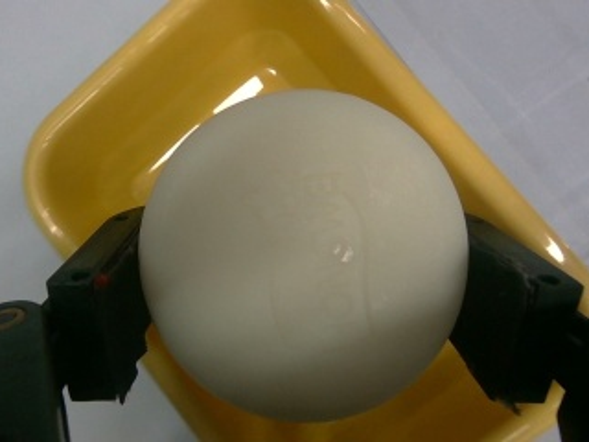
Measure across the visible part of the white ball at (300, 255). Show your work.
Real size ≈ 6.1 cm
Opposite edges: (140, 255), (466, 255)
Apparent size = 466 − 140 = 326 px
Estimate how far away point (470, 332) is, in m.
0.08
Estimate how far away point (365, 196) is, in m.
0.07
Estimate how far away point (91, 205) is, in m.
0.12
